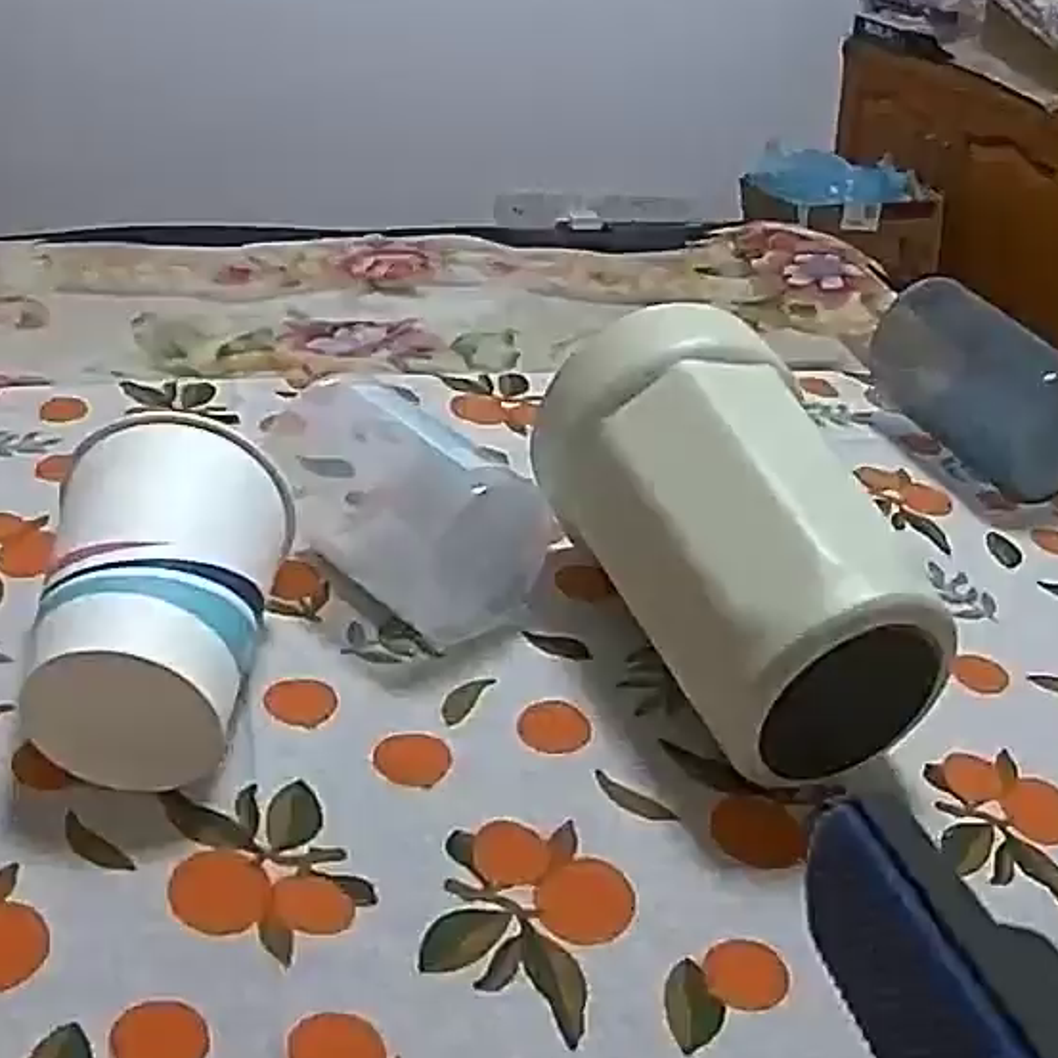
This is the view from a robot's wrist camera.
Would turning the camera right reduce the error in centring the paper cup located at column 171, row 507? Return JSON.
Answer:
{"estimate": "no"}
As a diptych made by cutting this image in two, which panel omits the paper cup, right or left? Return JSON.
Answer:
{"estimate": "right"}
